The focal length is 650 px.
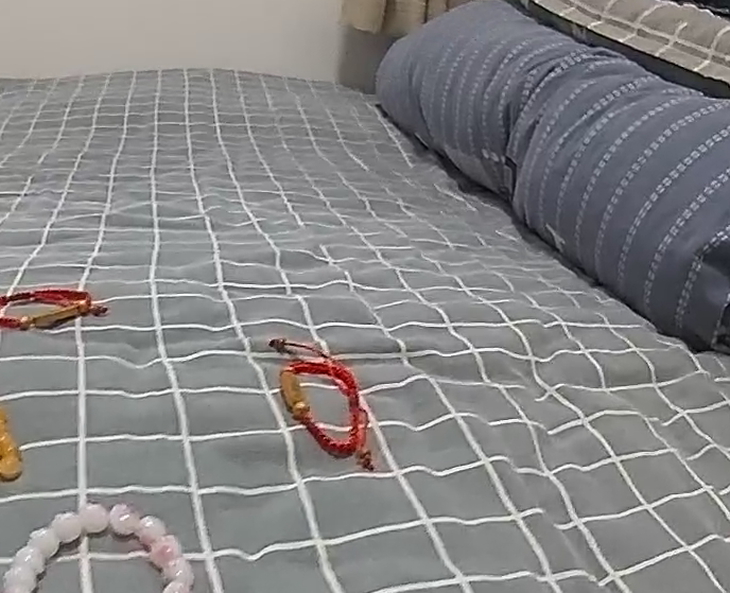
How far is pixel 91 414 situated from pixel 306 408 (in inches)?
4.16

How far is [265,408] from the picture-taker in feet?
1.069

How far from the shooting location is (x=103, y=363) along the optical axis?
13.17 inches

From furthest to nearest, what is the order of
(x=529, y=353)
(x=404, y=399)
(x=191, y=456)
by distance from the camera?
1. (x=529, y=353)
2. (x=404, y=399)
3. (x=191, y=456)

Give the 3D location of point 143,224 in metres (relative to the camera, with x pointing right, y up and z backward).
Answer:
(-0.201, 0.072, -0.586)

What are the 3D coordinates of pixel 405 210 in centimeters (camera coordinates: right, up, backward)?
(5.0, 10.2, -77.3)

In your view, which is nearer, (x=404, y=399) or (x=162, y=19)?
(x=404, y=399)

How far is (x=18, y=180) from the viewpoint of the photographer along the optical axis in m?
0.682

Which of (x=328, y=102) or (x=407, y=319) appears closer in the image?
(x=407, y=319)

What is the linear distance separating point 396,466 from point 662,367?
25.9cm

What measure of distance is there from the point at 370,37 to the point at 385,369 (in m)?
1.110

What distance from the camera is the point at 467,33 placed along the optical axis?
0.947 m

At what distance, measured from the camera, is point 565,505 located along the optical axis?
1.031ft

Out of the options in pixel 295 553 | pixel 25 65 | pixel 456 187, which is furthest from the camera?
pixel 25 65

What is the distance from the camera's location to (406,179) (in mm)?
922

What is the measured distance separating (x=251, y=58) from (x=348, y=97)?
21.7 cm

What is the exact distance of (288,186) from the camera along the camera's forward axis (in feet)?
2.589

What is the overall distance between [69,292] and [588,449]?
0.337 meters

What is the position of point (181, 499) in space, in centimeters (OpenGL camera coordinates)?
(-7.6, -8.4, -25.6)

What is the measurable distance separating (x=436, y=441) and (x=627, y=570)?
0.388 feet

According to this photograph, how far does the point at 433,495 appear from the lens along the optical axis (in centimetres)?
29.0

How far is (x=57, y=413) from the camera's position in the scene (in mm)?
286

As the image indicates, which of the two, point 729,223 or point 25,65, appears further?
point 25,65
